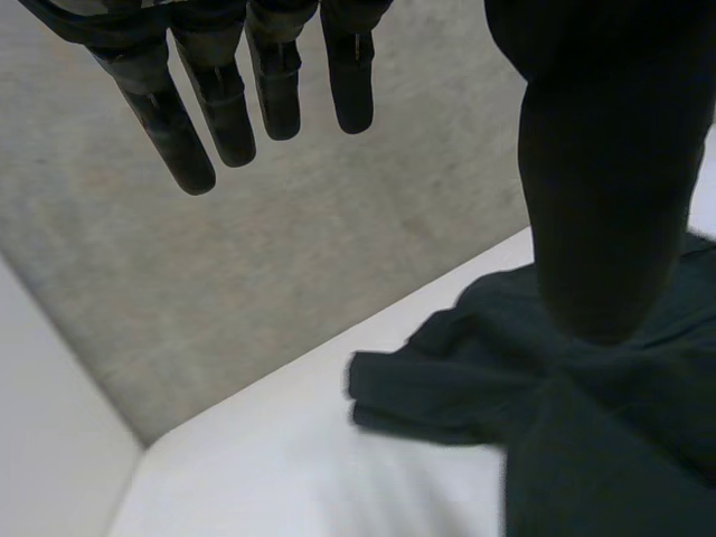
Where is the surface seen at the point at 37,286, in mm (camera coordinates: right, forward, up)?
(-493, 667, -23)

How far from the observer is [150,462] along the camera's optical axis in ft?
2.197

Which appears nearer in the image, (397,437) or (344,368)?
(397,437)

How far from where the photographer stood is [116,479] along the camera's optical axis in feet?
2.049

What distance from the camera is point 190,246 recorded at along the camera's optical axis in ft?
2.314

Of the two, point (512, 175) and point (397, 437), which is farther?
point (512, 175)

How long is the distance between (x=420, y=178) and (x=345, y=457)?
1.569ft

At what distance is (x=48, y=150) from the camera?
641mm

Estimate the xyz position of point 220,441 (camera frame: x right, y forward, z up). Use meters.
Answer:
(-0.198, 0.628, -0.243)

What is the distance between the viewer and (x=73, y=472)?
56.0 cm

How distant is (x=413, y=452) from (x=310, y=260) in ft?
1.282

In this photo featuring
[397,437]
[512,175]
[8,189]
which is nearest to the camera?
[397,437]

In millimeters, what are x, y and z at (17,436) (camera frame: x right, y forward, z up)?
(-403, 514, -195)

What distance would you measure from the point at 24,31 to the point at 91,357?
1.587 feet

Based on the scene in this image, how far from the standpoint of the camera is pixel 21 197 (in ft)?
2.112

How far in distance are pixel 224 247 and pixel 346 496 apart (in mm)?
437

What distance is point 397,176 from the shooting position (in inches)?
29.80

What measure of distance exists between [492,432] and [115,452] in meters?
0.571

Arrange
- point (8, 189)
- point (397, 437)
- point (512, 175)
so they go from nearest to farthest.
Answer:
point (397, 437), point (8, 189), point (512, 175)

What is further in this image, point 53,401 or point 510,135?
point 510,135

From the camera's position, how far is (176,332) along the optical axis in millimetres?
723

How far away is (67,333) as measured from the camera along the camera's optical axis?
2.254 feet

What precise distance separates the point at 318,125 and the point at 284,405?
17.40 inches
